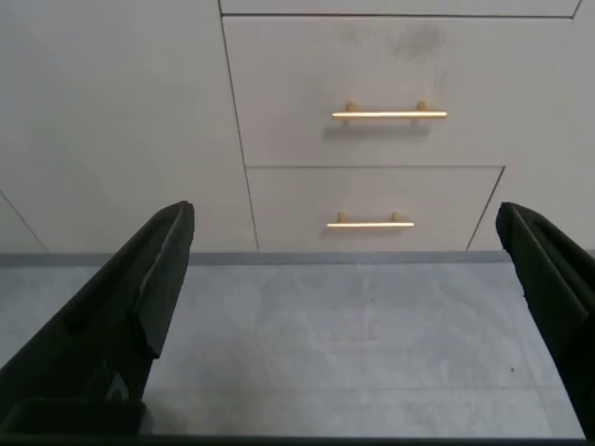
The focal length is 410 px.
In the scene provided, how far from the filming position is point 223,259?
822 mm

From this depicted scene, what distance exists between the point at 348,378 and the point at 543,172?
1.591 ft

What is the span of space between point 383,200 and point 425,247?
18.6 centimetres

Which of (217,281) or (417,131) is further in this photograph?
(217,281)

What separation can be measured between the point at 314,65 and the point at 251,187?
9.30 inches

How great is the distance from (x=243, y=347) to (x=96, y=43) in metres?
0.53

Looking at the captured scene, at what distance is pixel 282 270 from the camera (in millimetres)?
821

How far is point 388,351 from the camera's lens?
74.0cm

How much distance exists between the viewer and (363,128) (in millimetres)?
576

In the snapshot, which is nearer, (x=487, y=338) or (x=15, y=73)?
(x=15, y=73)

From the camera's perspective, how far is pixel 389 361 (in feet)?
2.39

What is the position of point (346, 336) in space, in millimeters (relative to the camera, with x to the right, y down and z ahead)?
(93, 213, 756)

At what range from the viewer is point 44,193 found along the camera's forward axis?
0.67 m

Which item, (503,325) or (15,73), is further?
(503,325)

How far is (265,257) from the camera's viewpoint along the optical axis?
811 mm

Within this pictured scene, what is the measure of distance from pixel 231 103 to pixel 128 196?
0.26 meters

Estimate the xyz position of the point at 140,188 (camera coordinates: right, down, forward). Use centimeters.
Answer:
(-25.1, -5.5, 66.5)

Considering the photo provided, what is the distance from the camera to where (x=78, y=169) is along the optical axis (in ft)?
2.07

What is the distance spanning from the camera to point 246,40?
475 millimetres

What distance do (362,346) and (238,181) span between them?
37.7 cm

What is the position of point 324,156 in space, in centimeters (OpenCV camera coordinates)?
(4.2, -10.1, 61.6)
